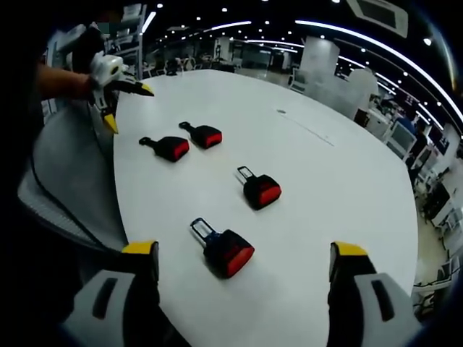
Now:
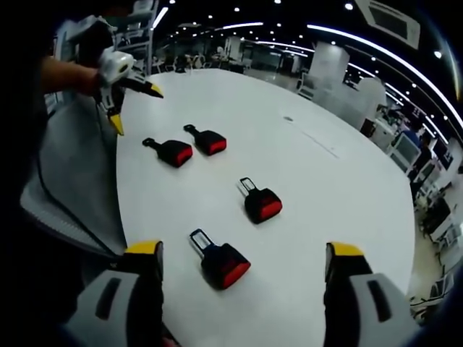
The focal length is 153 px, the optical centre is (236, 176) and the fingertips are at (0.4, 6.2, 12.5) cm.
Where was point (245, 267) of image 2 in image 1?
[249, 252]
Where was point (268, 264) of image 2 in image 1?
[271, 250]
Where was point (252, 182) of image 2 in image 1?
[249, 170]
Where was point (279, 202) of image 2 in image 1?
[278, 187]
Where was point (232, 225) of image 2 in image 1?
[232, 213]
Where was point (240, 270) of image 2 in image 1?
[244, 256]
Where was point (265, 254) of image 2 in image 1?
[268, 239]
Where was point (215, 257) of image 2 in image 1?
[217, 245]
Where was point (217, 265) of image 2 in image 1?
[219, 253]
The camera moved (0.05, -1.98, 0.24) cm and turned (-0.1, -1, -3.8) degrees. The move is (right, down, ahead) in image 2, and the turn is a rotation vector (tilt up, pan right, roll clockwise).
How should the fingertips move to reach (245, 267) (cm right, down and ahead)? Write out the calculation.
Same point in image 1: (249, 252)
Lens distortion: too large to triangulate
Estimated depth ≈ 16.3 cm
Right of the camera ≈ 1.2 cm
Down from the camera ≈ 11.0 cm
From the fingertips = (right, down, depth) - fingertips = (1.2, 11.0, 16.3) - (0.4, 6.2, 12.5) = (0.8, 4.8, 3.8) cm
Is that point where the fingertips would close? no
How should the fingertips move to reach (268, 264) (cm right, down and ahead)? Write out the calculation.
Same point in image 1: (271, 250)
Lens distortion: too large to triangulate
Estimated depth ≈ 18.6 cm
Right of the camera ≈ 4.5 cm
Down from the camera ≈ 12.4 cm
From the fingertips = (right, down, depth) - fingertips = (4.5, 12.4, 18.6) - (0.4, 6.2, 12.5) = (4.1, 6.2, 6.1) cm
Is that point where the fingertips would close? no
